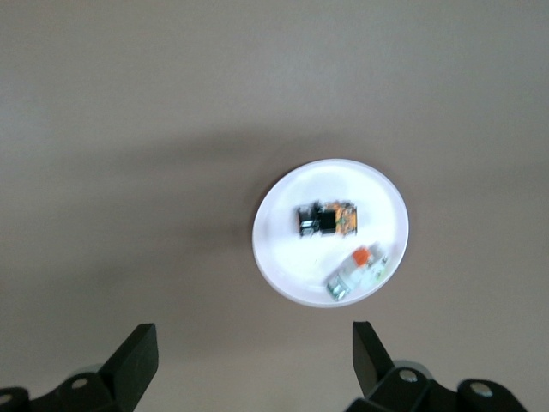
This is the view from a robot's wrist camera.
From the hand's current position, the white plate seen at (292, 257) is to the right.
The camera sees the white plate seen at (292, 257) at a depth of 41.5 cm.
